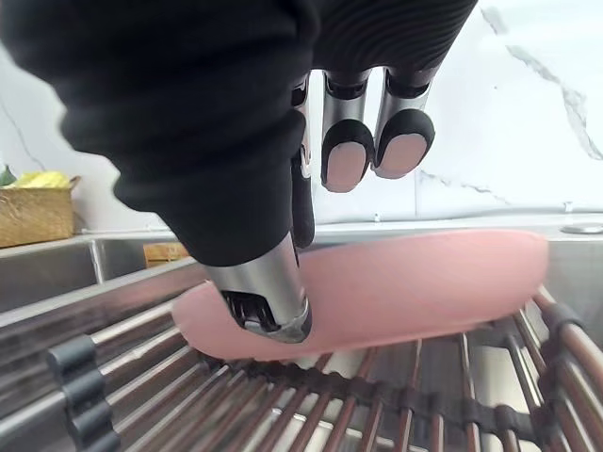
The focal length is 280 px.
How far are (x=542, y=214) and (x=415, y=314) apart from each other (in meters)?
0.319

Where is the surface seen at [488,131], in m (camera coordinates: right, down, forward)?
(0.230, -0.127, 0.337)

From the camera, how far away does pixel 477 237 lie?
0.338ft

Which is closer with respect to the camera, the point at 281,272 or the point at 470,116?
the point at 281,272

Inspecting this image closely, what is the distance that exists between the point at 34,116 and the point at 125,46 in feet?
3.071

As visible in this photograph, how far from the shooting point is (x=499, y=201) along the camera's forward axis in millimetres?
334

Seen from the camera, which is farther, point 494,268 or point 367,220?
point 367,220

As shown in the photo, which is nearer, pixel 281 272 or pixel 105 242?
pixel 281 272

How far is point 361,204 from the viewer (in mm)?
402

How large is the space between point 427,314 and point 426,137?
6.4 cm

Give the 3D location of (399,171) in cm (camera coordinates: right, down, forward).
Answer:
(4.1, -2.6, 11.0)

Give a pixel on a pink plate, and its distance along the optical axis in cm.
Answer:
(415,282), 10.7 cm

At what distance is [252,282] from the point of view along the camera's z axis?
67 mm

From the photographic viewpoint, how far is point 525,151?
0.322m

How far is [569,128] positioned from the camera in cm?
30.5

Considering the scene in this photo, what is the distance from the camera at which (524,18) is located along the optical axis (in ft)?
1.045

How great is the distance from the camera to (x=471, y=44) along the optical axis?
34.1cm

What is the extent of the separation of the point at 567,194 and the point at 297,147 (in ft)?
1.279
